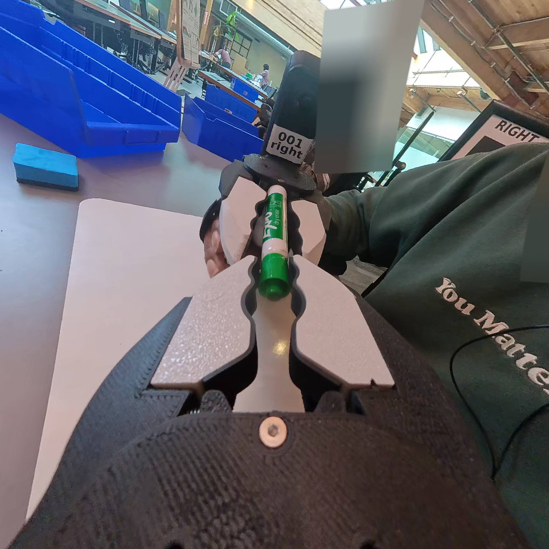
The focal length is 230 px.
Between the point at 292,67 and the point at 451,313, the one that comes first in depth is the point at 292,67.
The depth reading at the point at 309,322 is eighty-three millimetres.
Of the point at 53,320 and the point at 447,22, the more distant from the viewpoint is the point at 447,22.
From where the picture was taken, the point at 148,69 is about four thousand seventy-eight millimetres away.
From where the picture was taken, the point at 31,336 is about one hundred fifty-one millimetres away.
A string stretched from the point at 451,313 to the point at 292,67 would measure two hundred sixty-two millimetres.
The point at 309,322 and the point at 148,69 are five thousand eight hundred fifty-three millimetres apart.
